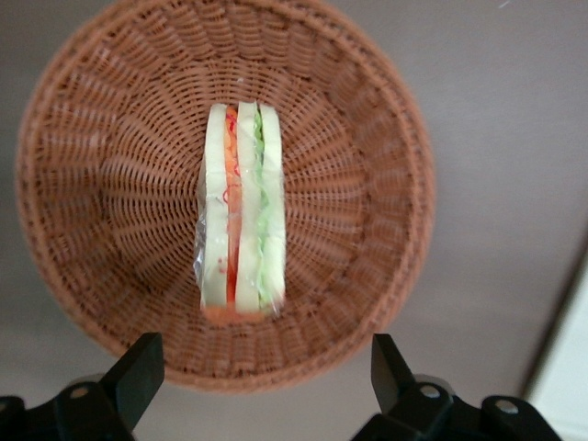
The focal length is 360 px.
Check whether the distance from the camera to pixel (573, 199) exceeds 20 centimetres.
yes

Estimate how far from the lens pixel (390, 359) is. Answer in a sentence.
The distance between the lens and pixel (390, 359) is 12.4 centimetres.

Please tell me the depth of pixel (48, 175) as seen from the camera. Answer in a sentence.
The camera depth at pixel (48, 175) is 25.7 centimetres.

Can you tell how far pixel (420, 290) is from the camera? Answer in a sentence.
The distance from the camera to pixel (420, 290) is 31.5 centimetres.

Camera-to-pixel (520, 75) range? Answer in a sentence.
The camera is separated from pixel (520, 75) by 28.0 centimetres.

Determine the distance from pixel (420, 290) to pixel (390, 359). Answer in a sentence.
Measured point to point, pixel (420, 290) and pixel (390, 359) are 20.6 centimetres apart.

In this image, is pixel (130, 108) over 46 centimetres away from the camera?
no

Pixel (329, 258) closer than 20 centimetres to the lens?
no

